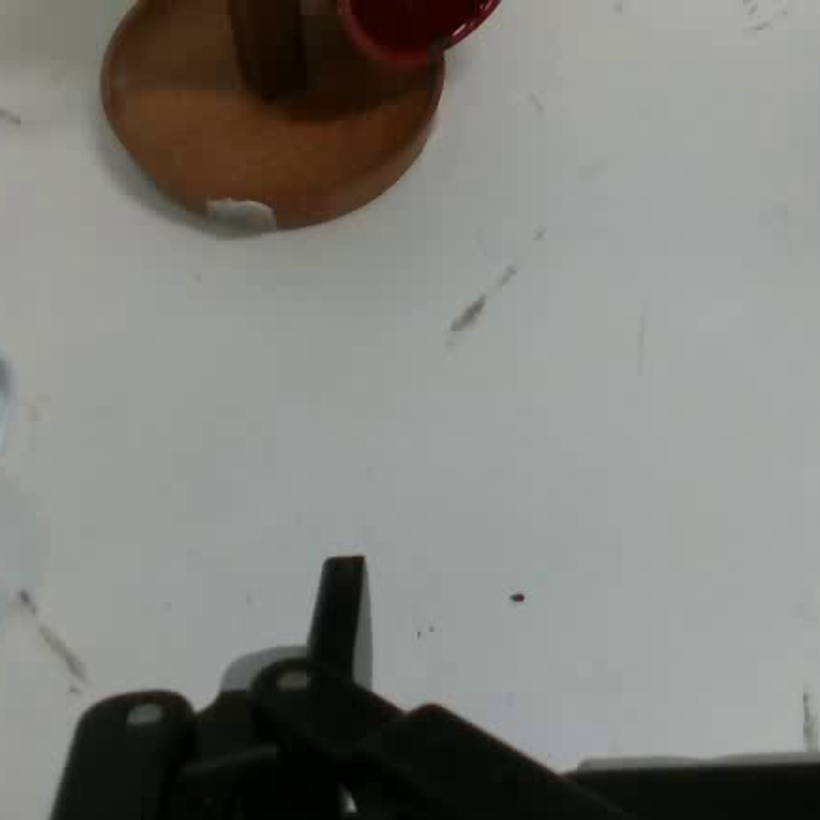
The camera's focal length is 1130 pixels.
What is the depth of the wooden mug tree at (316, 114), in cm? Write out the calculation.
True span ≈ 13.8 cm
Opposite edges: (108, 114), (433, 114)
Span in the image = 433 − 108 = 325 px
Depth = focal length × true span ÷ span in the image = 1130 × 13.8 ÷ 325 = 48.0 cm
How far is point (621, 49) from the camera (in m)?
0.535
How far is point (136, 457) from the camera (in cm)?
43.7
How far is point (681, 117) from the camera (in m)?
0.517
